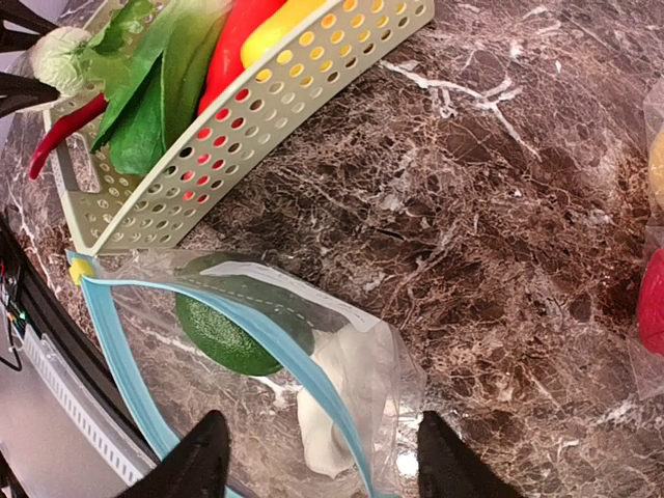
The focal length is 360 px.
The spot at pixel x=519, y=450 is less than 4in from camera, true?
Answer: Nope
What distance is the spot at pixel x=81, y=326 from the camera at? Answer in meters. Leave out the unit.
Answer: 0.317
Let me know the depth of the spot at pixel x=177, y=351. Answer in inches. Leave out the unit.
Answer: 10.4
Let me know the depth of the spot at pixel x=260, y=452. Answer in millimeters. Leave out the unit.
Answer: 236
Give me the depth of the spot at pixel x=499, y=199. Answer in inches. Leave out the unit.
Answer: 7.5
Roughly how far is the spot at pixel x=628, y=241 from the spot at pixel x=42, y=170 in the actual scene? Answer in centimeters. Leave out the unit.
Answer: 61.1
